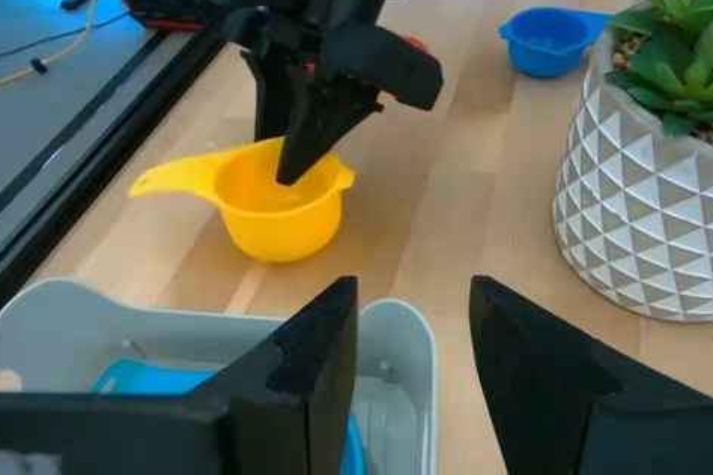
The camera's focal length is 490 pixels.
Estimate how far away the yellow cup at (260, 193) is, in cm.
29.5
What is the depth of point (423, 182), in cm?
35.3
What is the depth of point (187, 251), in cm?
33.1
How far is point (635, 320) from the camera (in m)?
0.272
